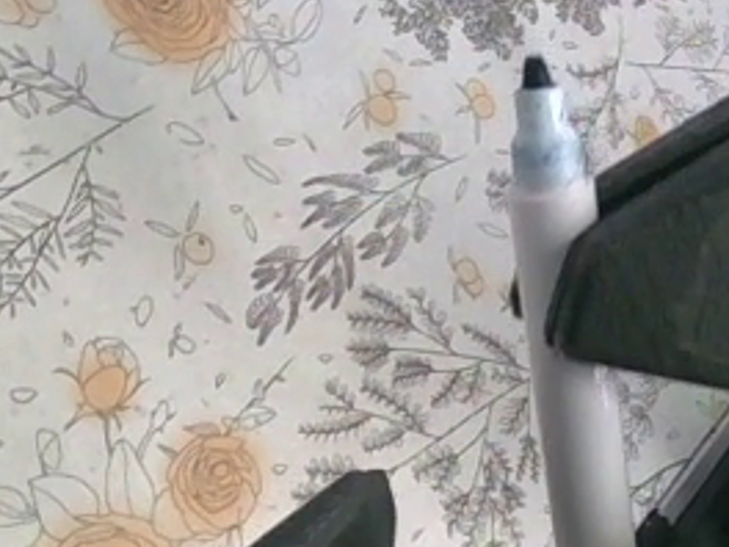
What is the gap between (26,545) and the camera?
29.7 cm

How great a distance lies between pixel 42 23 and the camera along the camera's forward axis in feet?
1.113

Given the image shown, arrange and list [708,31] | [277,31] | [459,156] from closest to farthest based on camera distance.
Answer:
[277,31] < [459,156] < [708,31]

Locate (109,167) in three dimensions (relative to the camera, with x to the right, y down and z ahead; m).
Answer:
(-0.065, -0.028, 0.339)

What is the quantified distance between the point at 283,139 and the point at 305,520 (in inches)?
10.08

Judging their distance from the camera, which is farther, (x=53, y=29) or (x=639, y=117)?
(x=639, y=117)

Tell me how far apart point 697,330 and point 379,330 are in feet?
0.849

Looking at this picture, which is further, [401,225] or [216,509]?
[401,225]

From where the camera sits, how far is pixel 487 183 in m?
0.423

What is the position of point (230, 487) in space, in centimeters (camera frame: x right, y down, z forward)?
(-3.5, 5.8, 33.3)

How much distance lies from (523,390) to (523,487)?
3.4cm

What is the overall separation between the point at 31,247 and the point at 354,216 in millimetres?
102

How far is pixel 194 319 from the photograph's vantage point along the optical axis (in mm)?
340

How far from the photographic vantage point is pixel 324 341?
36.4cm

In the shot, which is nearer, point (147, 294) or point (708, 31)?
point (147, 294)

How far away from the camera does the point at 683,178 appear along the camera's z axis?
4.75 inches

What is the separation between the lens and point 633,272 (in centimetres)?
11.8

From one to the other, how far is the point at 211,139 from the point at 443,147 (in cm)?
8.9

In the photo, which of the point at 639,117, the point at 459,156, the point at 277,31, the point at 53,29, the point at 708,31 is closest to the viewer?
the point at 53,29

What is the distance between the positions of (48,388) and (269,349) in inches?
2.53

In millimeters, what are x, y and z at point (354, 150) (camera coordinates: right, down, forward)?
(-1, -39, 391)

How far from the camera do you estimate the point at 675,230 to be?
0.386 ft

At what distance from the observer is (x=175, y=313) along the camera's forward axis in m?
0.337
